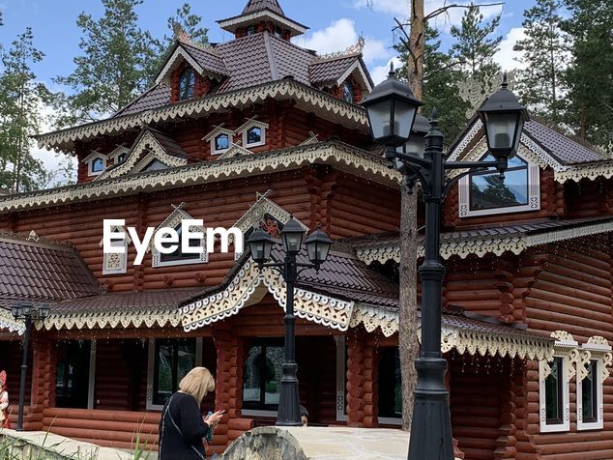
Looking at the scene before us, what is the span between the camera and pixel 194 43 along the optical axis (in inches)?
905

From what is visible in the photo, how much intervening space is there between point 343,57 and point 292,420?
13380mm

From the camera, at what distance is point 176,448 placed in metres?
8.03

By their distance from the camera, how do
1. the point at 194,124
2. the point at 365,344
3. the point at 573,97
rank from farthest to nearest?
the point at 573,97
the point at 194,124
the point at 365,344

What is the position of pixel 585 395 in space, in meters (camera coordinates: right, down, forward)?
(5.94, 3.55, 18.04)

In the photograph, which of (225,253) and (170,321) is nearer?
(170,321)

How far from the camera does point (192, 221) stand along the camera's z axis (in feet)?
64.3

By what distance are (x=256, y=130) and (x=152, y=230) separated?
11.7 ft

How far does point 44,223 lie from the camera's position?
22836 mm

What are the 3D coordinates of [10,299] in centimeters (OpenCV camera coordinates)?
(-664, 155, 1812)

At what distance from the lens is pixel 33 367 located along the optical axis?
62.5 feet

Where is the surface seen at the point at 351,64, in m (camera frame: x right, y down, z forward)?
(1.17, -4.39, 22.02)

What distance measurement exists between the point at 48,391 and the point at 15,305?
7.75ft

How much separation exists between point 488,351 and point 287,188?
6.61 metres

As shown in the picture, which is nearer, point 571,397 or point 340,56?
point 571,397

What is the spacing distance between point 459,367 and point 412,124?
10108 mm

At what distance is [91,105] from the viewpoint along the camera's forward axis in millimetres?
37711

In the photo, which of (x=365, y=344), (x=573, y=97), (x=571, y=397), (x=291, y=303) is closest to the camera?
(x=291, y=303)

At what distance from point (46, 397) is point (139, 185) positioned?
5.43 meters

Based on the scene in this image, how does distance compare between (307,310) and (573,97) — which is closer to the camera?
(307,310)

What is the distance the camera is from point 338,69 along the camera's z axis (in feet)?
72.5

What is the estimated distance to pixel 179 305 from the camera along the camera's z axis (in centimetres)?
1532

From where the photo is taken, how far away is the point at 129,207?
20963mm
